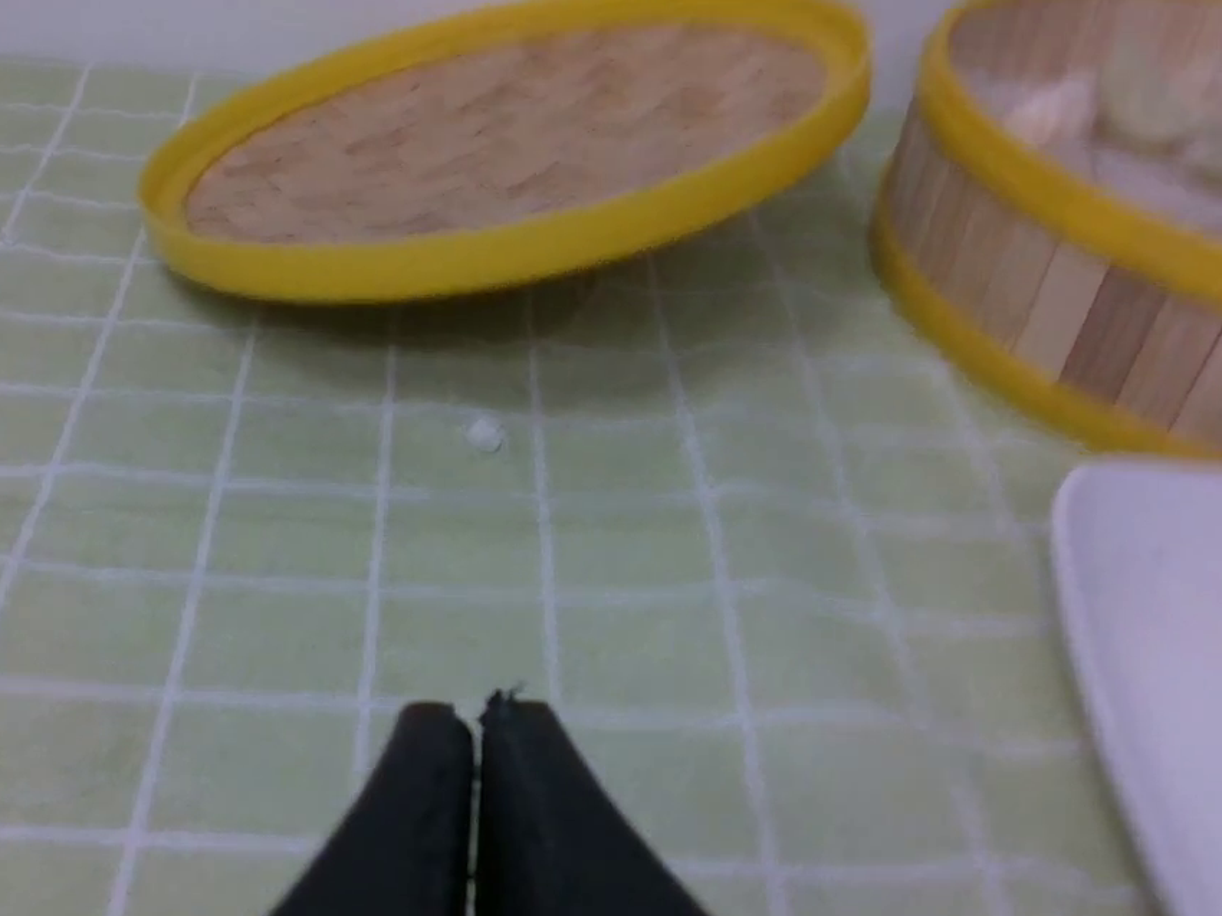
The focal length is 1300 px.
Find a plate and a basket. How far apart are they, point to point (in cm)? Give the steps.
Plate: pixel (1208, 552), depth ~ 37.3 cm
Basket: pixel (524, 138), depth ~ 51.4 cm
Difference across the image ~ 24.3 cm
Depth difference = 51.4 - 37.3 = 14.1 cm
Total distance = sqrt(difference across the image**2 + depth difference**2) = sqrt(24.3**2 + 14.1**2) = 28.1 cm
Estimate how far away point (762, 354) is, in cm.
44.9
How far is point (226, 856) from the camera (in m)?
0.284
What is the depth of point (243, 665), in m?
0.325
